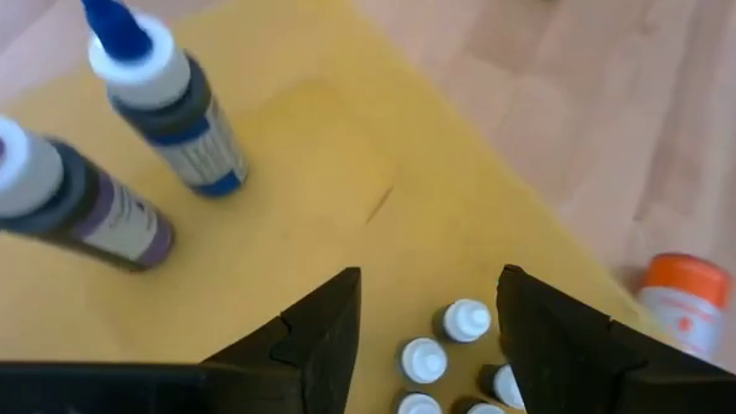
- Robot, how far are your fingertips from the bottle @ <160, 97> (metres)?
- ~0.106 m
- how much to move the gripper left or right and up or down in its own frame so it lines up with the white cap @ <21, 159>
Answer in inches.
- left 4.5 in; up 1.2 in
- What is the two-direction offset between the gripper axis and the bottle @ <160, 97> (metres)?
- left 0.085 m; up 0.047 m
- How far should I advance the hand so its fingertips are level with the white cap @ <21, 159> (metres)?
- ~0.017 m
